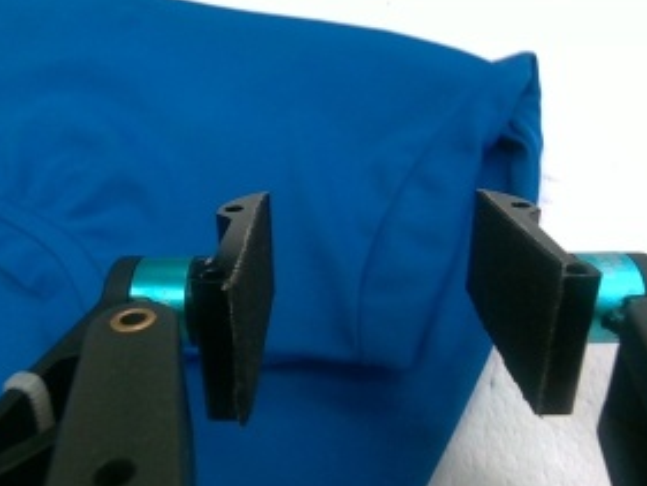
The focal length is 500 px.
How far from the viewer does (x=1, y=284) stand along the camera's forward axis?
6.61 inches

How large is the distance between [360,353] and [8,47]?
0.249m

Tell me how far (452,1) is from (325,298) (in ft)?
0.496

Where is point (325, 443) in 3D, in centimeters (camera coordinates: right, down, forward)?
(0.1, 5.0, 12.5)

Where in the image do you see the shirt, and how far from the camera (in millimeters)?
[120,141], 198 millimeters

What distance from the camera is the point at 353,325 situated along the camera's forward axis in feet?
0.454

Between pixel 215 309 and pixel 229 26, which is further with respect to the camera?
pixel 229 26

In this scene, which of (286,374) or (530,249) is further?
(286,374)

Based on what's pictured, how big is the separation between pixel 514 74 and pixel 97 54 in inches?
7.42

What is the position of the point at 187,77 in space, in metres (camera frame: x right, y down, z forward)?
(-0.058, -0.070, 0.211)

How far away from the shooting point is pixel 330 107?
0.616 feet

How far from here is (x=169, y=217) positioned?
172 mm

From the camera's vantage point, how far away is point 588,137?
163mm

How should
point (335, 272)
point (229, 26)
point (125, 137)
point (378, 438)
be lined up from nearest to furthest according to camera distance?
point (378, 438)
point (335, 272)
point (125, 137)
point (229, 26)

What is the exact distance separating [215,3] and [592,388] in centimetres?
23.7

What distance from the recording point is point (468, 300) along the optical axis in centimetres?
13.5

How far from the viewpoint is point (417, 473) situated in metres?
0.119

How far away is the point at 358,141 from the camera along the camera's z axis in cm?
17.7
